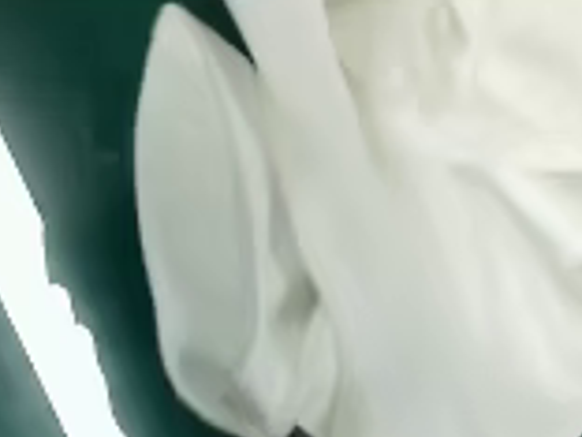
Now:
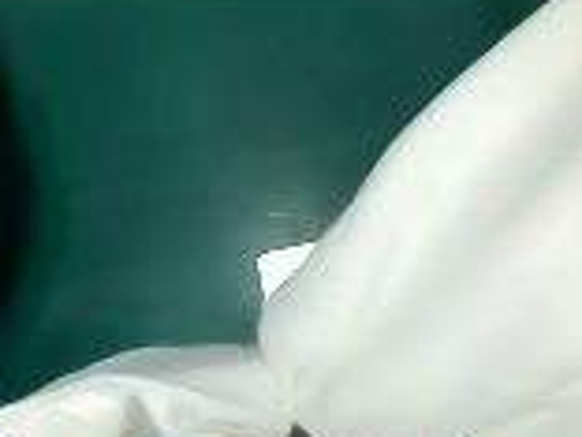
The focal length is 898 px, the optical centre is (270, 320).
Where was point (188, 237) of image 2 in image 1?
out of view
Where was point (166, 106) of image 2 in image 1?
out of view
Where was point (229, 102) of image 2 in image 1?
out of view
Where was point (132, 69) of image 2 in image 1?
out of view
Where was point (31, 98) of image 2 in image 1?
out of view
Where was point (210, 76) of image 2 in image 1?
out of view
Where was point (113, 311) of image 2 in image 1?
out of view
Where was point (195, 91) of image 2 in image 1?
out of view
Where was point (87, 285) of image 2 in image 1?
out of view
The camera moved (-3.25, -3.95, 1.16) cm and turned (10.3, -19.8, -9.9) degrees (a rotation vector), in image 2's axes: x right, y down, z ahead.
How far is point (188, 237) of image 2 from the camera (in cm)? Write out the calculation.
Same point in image 1: out of view, so can't triangulate
Depth by eye ≈ 35.9 cm
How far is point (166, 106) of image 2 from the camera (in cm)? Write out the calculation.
Same point in image 1: out of view, so can't triangulate
Depth by eye ≈ 36.2 cm
